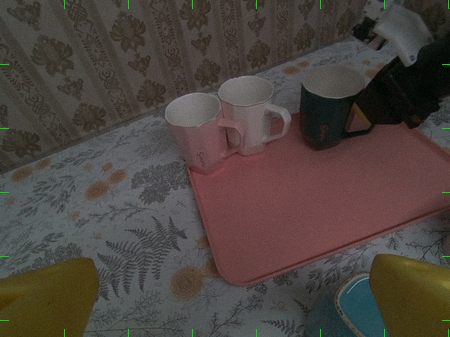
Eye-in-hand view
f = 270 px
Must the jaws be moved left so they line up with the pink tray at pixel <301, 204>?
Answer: no
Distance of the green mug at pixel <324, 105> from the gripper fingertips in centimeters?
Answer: It measures 33.1 cm.
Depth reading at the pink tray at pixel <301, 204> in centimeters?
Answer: 39.1 cm.
